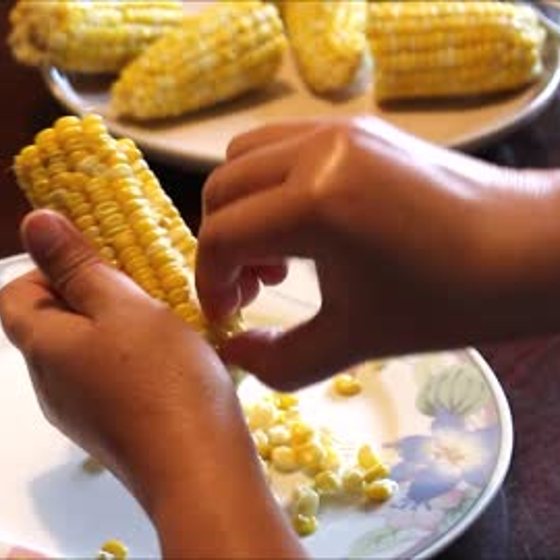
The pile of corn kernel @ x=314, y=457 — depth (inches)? 30.5 inches from the camera.
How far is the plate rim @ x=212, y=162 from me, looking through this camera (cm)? 94.4 centimeters or so.
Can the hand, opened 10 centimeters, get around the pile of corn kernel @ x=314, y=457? Yes
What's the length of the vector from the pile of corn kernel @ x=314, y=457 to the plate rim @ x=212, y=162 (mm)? Close to 212 millimeters.
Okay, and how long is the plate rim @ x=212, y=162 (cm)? Approximately 24.0 centimeters.
